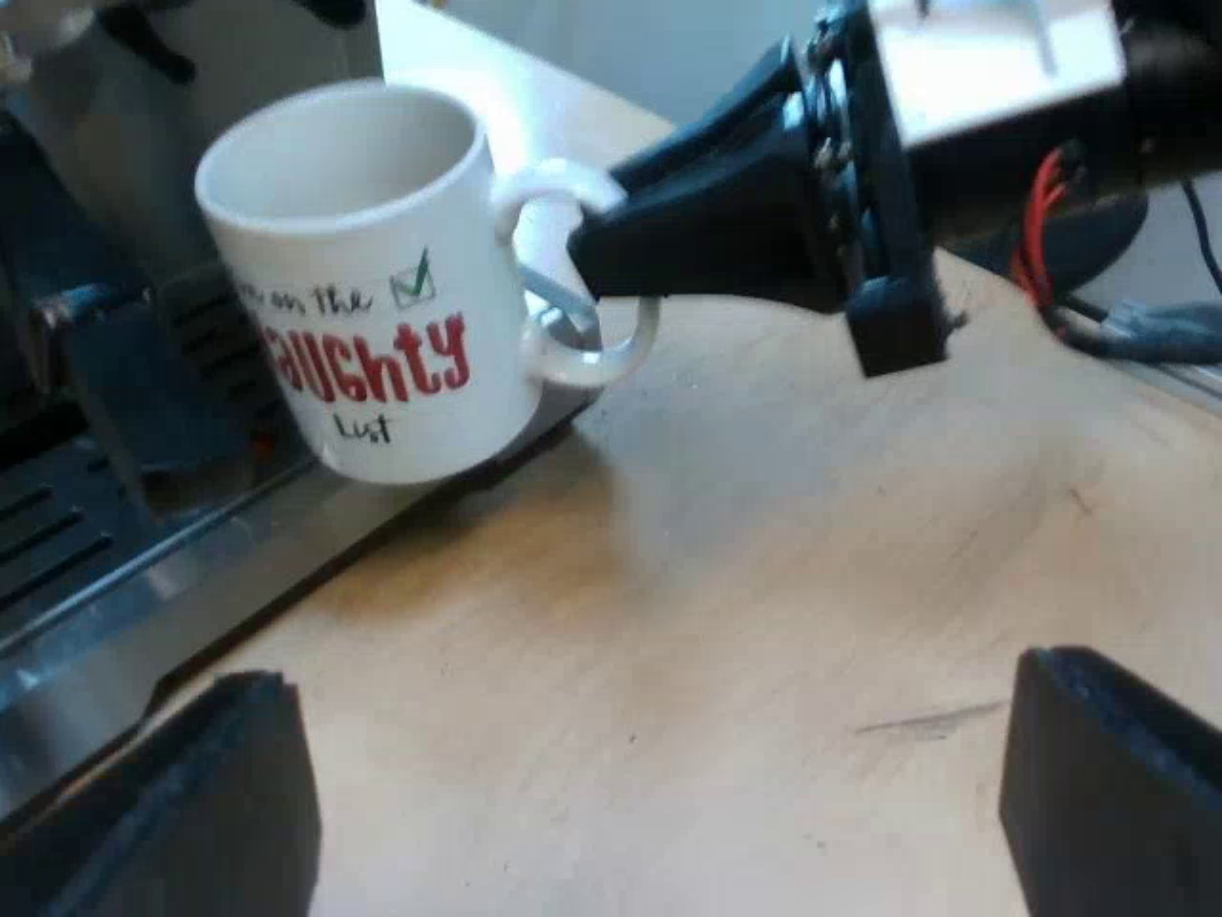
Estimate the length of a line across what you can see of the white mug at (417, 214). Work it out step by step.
Physical size ≈ 11.4 cm
Edge pixels: (357, 82), (516, 432)
Size in pixels = sqrt((516 - 357)^2 + (432 - 82)^2) = 384 px
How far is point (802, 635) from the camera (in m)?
0.449
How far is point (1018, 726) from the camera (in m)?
0.116
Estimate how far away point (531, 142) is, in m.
0.700
